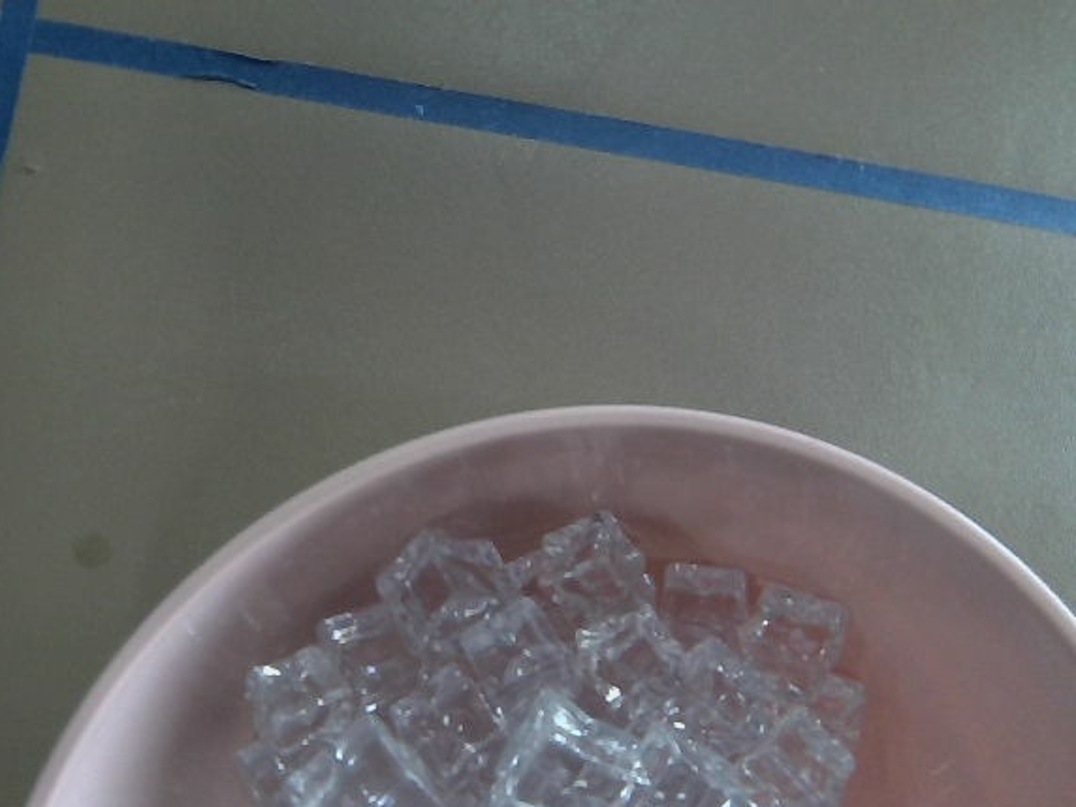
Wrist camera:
<question>For the shortest reach from an image edge to the ice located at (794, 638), should the arm enter from the right or left edge? Answer in JSON.</question>
<answer>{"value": "right"}</answer>
<question>Suppose the image is mirrored across its vertical midline. Is the ice then left or right of centre? Answer in JSON.</question>
<answer>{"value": "left"}</answer>
<question>Is the pixel column number of the bowl located at (960, 649) lower than that of the image's centre column? Answer in JSON.</question>
<answer>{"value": "no"}</answer>
